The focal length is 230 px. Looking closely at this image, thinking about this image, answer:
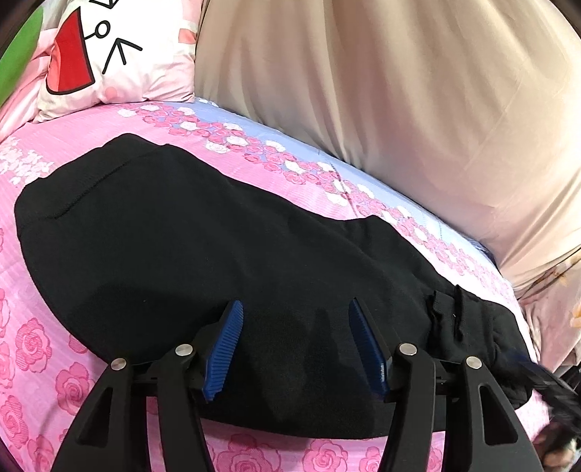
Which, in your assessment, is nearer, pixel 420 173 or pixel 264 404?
pixel 264 404

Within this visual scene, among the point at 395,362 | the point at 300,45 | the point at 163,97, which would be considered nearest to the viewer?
the point at 395,362

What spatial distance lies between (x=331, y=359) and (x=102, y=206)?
0.174m

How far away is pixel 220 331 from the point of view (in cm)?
8.5

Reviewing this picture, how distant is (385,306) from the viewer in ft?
0.573

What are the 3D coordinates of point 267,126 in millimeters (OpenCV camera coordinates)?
(-52, -249, 492)

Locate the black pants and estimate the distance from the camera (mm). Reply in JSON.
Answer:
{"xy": [204, 263], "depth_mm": 131}

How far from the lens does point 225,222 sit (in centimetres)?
15.6

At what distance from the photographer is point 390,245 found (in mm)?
242

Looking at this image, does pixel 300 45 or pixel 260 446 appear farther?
pixel 300 45

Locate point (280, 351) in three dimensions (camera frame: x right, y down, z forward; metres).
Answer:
(-0.006, 0.063, 0.117)

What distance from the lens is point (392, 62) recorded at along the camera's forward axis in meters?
0.292

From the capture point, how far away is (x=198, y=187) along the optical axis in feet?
0.529

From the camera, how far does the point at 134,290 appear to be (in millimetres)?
103

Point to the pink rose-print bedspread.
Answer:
(25, 332)

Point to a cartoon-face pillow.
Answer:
[116, 53]

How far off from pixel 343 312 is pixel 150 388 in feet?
0.410

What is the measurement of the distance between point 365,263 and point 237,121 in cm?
39.3

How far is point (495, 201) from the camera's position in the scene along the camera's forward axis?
40.6 cm

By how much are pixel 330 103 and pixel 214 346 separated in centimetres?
46.1

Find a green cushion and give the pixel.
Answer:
(13,65)
